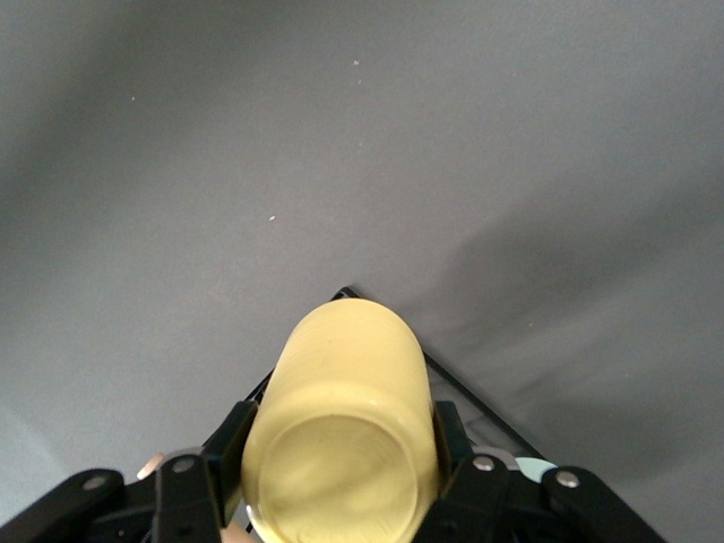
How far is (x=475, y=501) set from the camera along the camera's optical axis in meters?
0.09

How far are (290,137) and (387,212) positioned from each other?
0.302 feet

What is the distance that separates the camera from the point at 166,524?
8.5 centimetres

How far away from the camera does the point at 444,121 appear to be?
0.995ft

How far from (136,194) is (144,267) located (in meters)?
0.06

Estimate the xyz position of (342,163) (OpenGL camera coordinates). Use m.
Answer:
(-0.017, 0.081, -0.324)

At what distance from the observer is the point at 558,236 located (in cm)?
30.4

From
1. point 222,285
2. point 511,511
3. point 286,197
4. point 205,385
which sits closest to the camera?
point 511,511

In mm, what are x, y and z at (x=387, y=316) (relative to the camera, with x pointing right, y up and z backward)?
(9, -18, -184)

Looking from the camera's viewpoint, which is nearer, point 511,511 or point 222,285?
point 511,511

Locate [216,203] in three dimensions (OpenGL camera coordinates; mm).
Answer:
(-119, 56, -350)

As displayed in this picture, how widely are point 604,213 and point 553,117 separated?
73 millimetres

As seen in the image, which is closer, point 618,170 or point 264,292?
point 618,170

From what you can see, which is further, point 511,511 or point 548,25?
point 548,25

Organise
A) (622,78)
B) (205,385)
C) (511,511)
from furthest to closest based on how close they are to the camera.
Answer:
(205,385) > (622,78) > (511,511)

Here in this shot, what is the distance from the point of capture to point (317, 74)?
0.31m

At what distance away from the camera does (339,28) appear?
0.30 m

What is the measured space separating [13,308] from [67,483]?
0.41 metres

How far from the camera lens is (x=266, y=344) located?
368mm

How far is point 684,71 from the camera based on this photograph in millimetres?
269

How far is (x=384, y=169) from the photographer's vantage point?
1.044 feet

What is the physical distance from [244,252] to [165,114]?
0.408ft

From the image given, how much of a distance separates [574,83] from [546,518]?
273 mm
